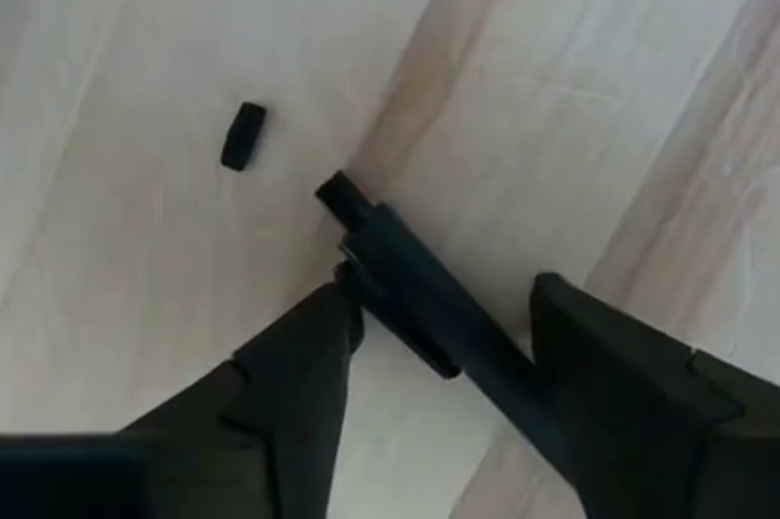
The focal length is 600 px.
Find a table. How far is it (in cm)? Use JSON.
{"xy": [740, 76], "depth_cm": 9.7}
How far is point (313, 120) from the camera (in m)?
0.10
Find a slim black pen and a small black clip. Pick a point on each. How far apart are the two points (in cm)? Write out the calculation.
Slim black pen: pixel (400, 271), depth ≈ 10.0 cm
Small black clip: pixel (243, 135), depth ≈ 9.9 cm
Gap in the image plane ≈ 3.4 cm
Depth gap = 10.0 − 9.9 = 0.1 cm
Straight-line distance = √(gap in the image plane² + depth gap²) = √(3.4² + 0.1²) = 3.4 cm
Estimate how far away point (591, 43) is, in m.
0.10
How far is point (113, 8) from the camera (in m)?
0.10
